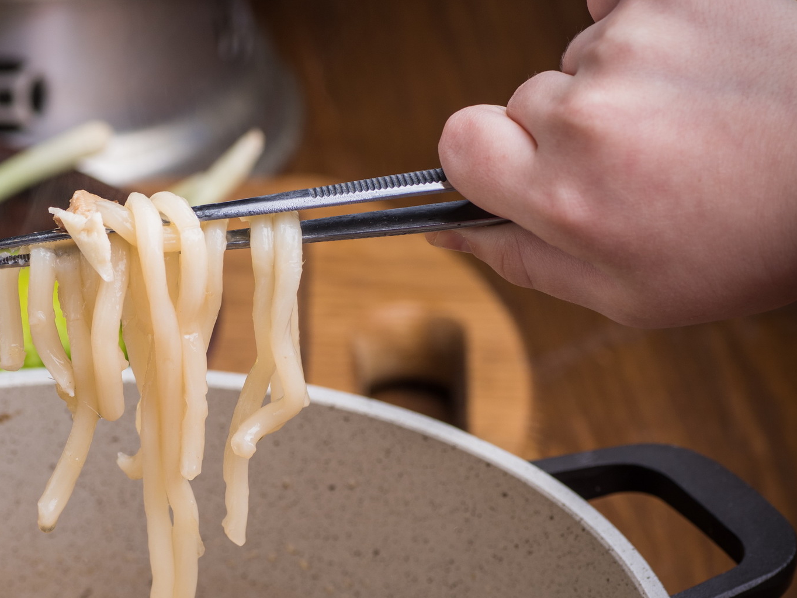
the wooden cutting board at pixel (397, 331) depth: 939 mm.
